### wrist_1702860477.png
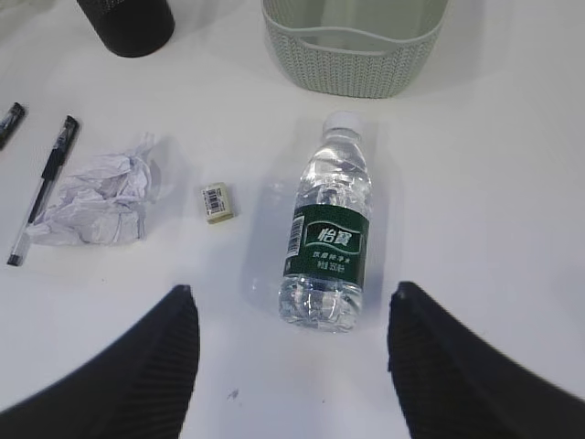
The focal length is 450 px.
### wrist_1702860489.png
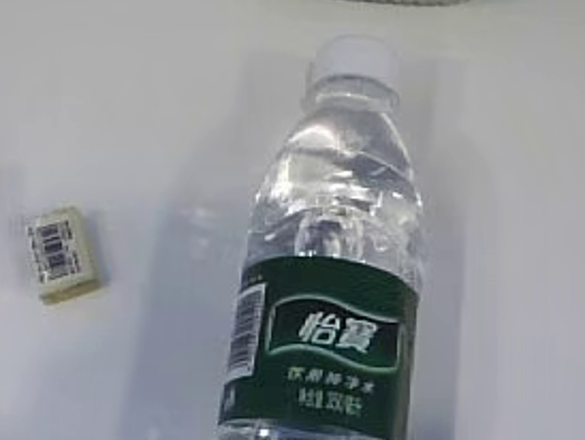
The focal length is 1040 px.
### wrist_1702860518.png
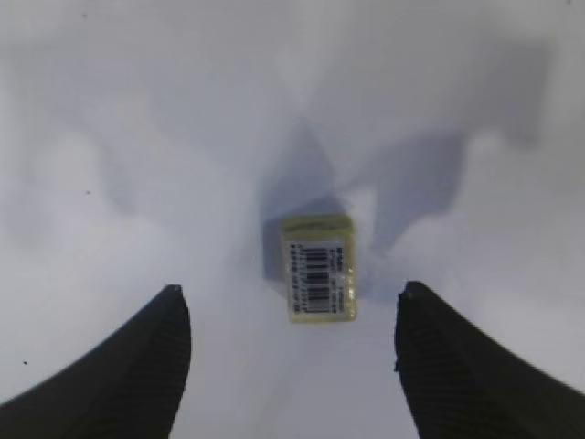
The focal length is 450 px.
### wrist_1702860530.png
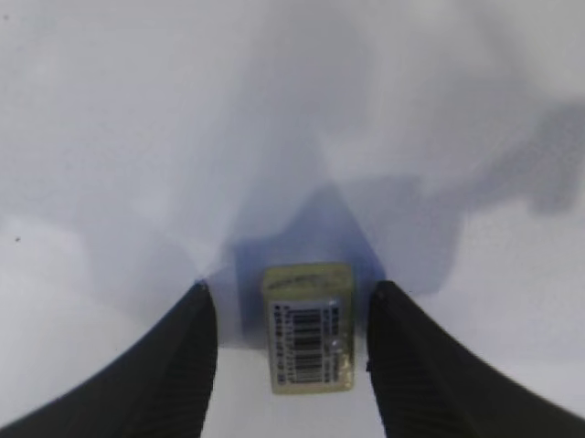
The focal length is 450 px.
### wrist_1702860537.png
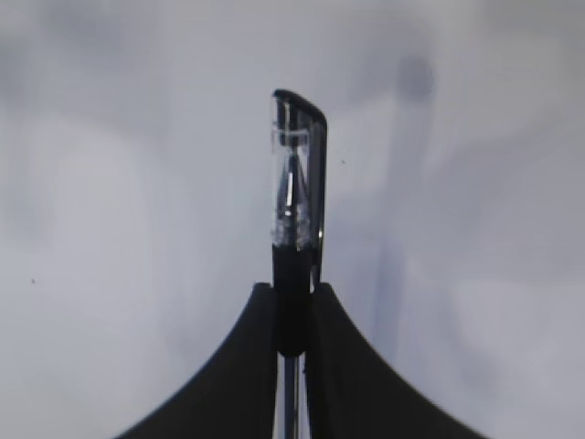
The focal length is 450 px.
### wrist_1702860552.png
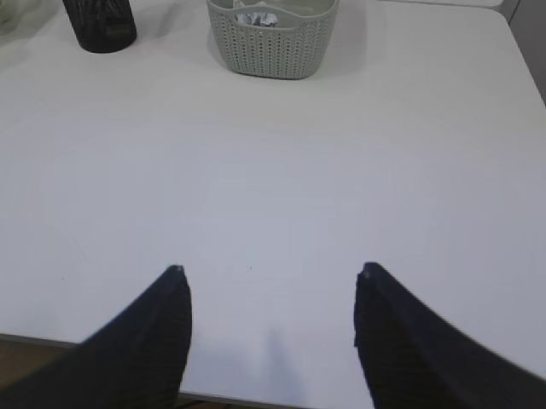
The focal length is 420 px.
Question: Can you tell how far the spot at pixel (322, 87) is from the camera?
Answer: 527 millimeters.

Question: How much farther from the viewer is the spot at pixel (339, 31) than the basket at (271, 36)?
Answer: 130 millimeters.

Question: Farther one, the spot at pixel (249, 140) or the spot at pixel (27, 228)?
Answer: The spot at pixel (249, 140).

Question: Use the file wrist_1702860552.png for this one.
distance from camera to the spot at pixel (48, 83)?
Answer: 521 millimeters.

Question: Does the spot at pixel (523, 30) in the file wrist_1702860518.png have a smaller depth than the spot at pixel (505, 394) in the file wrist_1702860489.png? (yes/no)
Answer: Yes.

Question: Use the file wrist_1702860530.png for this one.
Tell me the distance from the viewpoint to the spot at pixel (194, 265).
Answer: 116 millimeters.

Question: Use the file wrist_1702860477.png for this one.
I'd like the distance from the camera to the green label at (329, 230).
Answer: 320 millimeters.

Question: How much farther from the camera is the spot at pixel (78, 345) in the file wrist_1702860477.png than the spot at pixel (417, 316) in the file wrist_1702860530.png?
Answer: 266 millimeters.

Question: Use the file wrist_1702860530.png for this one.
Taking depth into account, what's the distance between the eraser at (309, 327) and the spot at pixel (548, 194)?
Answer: 68 millimeters.

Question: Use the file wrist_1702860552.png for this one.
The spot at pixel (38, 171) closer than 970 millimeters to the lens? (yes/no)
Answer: Yes.

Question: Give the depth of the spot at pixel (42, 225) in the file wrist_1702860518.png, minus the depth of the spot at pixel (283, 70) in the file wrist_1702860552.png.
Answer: -371 millimeters.

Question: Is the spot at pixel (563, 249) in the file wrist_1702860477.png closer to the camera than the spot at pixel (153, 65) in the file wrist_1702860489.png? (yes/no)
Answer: Yes.

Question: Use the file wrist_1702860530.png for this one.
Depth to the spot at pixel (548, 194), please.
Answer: 112 millimeters.

